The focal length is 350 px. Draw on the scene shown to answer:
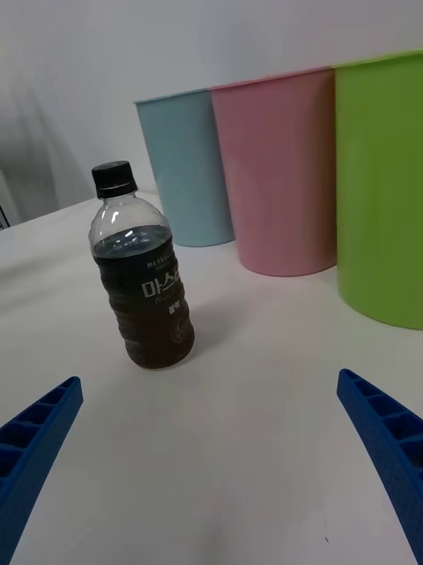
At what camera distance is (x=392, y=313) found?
0.319 metres

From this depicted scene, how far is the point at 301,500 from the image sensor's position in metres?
0.208

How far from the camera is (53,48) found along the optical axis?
0.953 m

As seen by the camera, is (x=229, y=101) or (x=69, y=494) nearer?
(x=69, y=494)

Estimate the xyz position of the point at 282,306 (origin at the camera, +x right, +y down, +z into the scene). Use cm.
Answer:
(8.3, 2.4, 38.5)

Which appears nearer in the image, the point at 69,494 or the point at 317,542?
the point at 317,542

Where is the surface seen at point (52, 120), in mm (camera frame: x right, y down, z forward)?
(-538, -569, 1187)

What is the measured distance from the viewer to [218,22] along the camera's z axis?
52.2 cm

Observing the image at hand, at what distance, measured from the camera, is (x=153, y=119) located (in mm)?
471

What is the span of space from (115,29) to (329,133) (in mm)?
617

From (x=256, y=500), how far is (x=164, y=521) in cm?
5.8

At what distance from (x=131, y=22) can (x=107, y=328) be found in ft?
2.040

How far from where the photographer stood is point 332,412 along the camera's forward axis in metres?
0.257

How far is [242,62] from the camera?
522 millimetres

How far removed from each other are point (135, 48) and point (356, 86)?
0.608m

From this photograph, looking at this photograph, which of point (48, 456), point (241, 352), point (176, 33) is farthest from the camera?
point (176, 33)

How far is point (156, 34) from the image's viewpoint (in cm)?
63.3

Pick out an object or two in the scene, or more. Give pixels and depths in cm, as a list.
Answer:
- bottle (145,269): 27.4 cm
